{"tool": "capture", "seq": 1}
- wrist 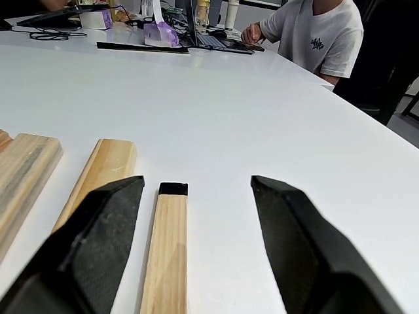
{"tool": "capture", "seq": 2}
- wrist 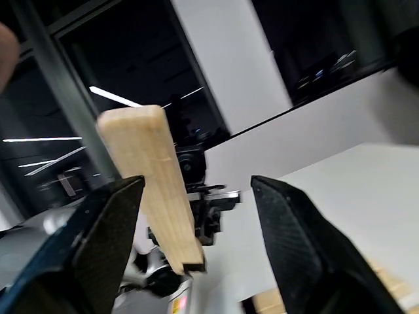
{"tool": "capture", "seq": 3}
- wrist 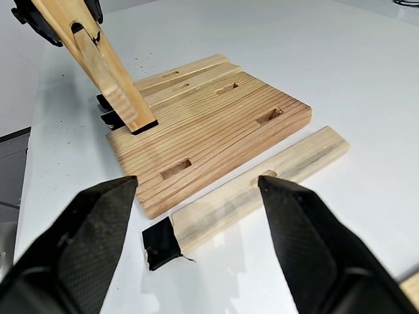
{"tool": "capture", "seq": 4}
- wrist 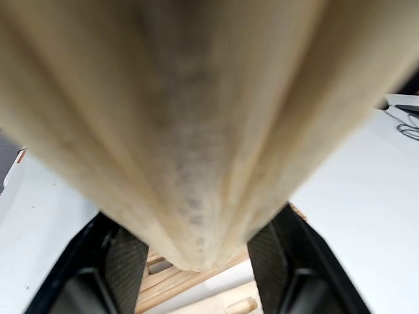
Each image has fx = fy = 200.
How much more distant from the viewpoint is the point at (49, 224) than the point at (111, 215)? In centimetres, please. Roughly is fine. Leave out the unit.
16
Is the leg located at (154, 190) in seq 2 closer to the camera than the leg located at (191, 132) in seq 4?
No
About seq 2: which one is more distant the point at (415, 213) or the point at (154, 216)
point at (415, 213)
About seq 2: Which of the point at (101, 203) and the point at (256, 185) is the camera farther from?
point at (256, 185)
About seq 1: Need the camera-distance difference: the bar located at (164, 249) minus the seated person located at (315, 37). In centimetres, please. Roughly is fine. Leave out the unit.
-74
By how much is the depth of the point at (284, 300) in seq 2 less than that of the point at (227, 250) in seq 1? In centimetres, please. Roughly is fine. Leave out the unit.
7
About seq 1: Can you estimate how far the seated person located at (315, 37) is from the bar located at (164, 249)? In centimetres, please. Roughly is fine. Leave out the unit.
109
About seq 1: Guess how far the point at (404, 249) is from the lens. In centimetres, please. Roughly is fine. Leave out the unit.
17
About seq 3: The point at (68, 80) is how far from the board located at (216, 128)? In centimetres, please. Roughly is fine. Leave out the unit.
35
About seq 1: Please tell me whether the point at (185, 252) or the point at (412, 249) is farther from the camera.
point at (412, 249)
